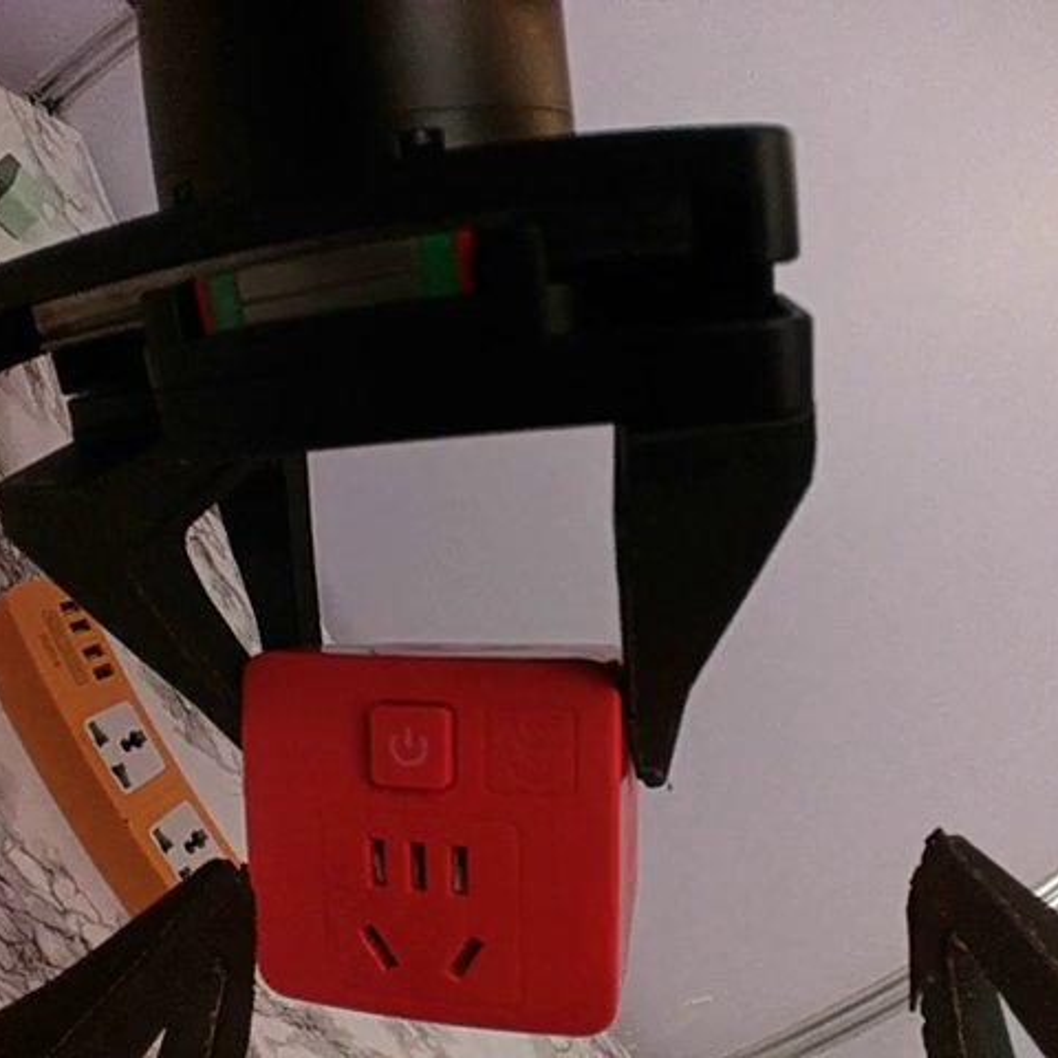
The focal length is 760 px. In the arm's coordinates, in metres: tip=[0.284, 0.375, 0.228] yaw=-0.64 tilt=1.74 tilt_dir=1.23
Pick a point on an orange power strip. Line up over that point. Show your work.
Orange power strip: at (109, 770)
Going straight down, the gripper lands at: (456, 963)
Offset right in the picture: about -0.042 m
Offset up in the picture: about 0.151 m
Picture right, in the arm's axes = (cos(yaw), sin(yaw)) = (cos(-0.64), sin(-0.64)) = (0.802, -0.597)
Picture up, in the arm's axes = (-sin(yaw), cos(yaw)) = (0.597, 0.802)
Move = offset right * picture right + offset up * picture up = -0.042 * (0.802, -0.597) + 0.151 * (0.597, 0.802) = (0.056, 0.146) m
Target = tip + move = (0.284, 0.375) + (0.056, 0.146) = (0.340, 0.521) m
Distance to move = sqrt(0.056^2 + 0.146^2) = 0.156 m
Lined up before moving (within 0.02 m)? 0.156 >= 0.02, so no
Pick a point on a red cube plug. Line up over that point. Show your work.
Red cube plug: at (441, 803)
Going straight down, the gripper lands at: (456, 963)
Offset right in the picture: about -0.019 m
Offset up in the picture: about 0.009 m
Picture right, in the arm's axes = (cos(yaw), sin(yaw)) = (cos(-0.64), sin(-0.64)) = (0.802, -0.597)
Picture up, in the arm's axes = (-sin(yaw), cos(yaw)) = (0.597, 0.802)
Move = offset right * picture right + offset up * picture up = -0.019 * (0.802, -0.597) + 0.009 * (0.597, 0.802) = (-0.010, 0.019) m
Target = tip + move = (0.284, 0.375) + (-0.010, 0.019) = (0.274, 0.394) m
Distance to move = sqrt((-0.010)^2 + 0.019^2) = 0.021 m
Lined up before moving (within 0.02 m)? 0.021 >= 0.02, so no
